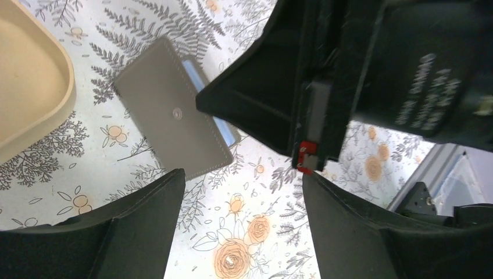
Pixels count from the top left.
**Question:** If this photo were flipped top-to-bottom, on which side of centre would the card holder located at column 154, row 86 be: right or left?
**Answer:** Left.

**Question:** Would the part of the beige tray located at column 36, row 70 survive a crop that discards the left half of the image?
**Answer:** No.

